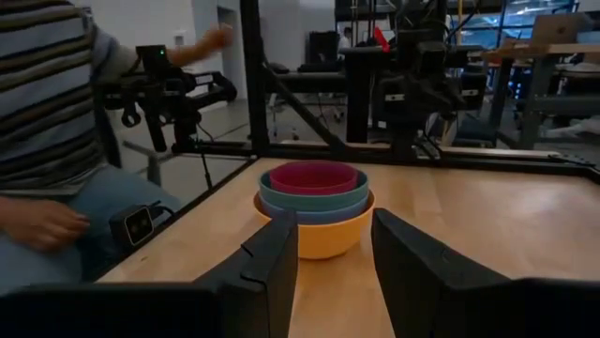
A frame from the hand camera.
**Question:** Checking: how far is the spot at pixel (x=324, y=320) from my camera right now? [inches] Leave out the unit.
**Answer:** 11

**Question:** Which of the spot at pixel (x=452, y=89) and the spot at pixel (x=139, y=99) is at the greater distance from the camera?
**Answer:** spot at pixel (x=139, y=99)

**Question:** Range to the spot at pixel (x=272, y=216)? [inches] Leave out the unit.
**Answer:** 14

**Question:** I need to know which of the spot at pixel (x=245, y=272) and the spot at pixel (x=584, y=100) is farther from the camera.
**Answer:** spot at pixel (x=584, y=100)

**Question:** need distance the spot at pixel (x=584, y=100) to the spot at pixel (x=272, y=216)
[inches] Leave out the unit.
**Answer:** 87

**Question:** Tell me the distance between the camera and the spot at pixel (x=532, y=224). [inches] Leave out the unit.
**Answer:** 17

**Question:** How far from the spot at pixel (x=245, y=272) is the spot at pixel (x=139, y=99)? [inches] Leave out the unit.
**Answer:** 31

